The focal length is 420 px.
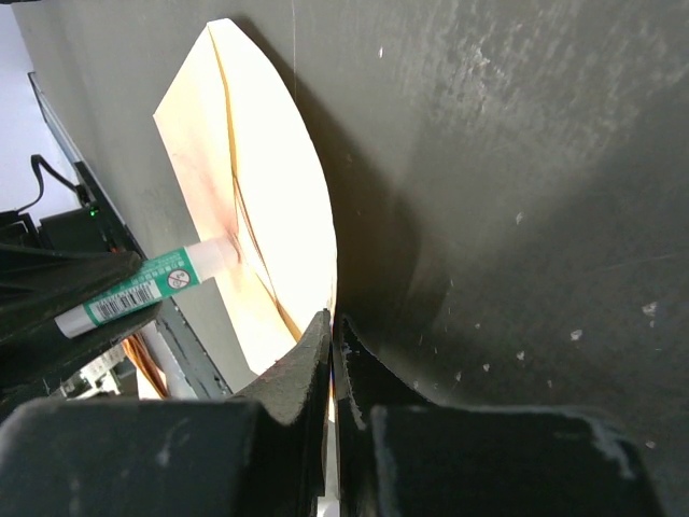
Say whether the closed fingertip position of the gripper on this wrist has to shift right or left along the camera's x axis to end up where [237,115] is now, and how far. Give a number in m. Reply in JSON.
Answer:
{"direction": "left", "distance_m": 0.036}

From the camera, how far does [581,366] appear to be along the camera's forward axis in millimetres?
82

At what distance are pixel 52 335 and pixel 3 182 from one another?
0.677 metres

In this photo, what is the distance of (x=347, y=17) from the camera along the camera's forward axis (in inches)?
3.79

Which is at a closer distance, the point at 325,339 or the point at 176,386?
the point at 325,339

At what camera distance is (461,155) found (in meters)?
0.086

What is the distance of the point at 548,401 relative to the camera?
3.62 inches

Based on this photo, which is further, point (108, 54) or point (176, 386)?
point (176, 386)

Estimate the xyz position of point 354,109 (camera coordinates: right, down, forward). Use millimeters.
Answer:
(3, -38, 106)

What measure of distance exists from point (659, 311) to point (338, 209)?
83 millimetres

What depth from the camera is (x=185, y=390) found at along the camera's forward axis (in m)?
0.507

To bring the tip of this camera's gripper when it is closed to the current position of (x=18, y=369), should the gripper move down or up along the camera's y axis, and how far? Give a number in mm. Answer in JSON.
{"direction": "down", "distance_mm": 24}

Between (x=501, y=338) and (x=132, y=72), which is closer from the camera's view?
(x=501, y=338)

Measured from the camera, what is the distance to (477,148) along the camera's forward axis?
0.083 m

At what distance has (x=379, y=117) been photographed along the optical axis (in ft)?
0.328

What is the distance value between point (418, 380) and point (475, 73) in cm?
8.7

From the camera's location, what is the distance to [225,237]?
0.685ft

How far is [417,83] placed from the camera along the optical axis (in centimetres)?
8.8

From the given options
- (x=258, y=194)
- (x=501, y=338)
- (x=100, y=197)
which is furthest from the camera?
(x=100, y=197)

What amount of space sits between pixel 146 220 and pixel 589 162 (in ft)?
1.156

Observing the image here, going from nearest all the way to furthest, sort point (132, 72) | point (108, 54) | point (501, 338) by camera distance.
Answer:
point (501, 338), point (132, 72), point (108, 54)

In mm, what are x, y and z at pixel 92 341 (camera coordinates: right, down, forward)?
(-109, 35, 181)

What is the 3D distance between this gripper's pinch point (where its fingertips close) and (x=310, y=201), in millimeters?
42

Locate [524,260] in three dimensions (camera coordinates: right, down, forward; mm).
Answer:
(36, 0, 84)

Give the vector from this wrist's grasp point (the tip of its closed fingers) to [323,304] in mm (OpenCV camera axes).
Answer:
(-4, -5, 5)

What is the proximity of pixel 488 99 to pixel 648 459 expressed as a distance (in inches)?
2.90
